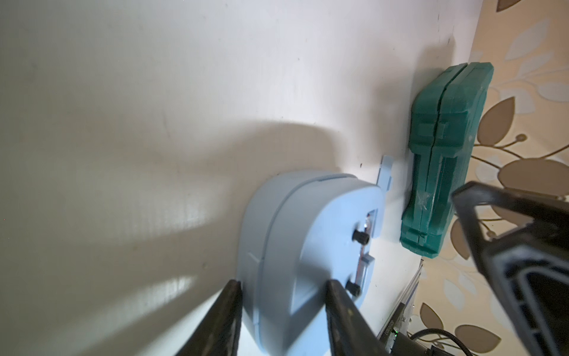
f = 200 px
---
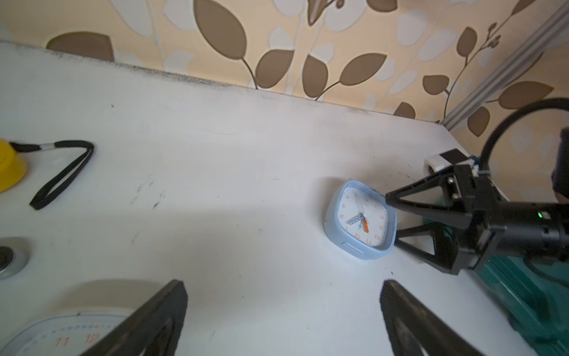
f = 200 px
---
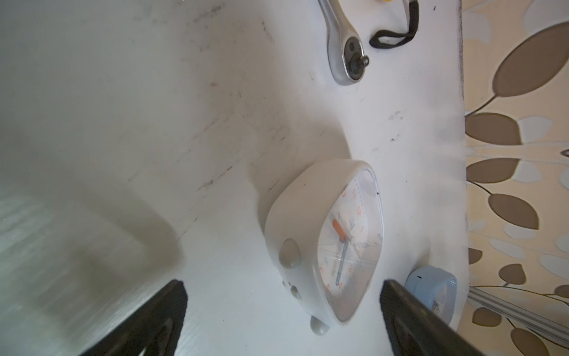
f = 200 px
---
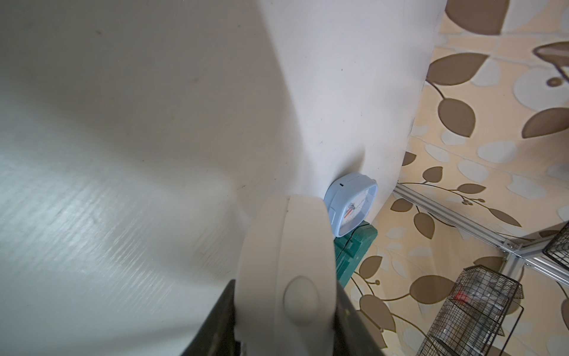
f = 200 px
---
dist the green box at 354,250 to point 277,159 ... 0.36 metres.
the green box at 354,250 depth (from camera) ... 0.45 metres.
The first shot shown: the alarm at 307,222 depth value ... 0.08 metres.
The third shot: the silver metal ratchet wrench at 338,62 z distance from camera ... 0.15 metres.
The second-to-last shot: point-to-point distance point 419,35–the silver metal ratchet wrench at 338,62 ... 0.18 metres.
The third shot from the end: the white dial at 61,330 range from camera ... 0.14 metres.
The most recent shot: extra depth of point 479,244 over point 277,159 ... 0.52 metres.
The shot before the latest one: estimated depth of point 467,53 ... 0.36 metres.
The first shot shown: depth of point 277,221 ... 0.08 metres.
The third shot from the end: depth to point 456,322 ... 0.27 metres.
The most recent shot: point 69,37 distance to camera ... 0.07 metres.
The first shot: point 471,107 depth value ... 0.21 metres.
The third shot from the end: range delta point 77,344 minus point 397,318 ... 0.06 metres.
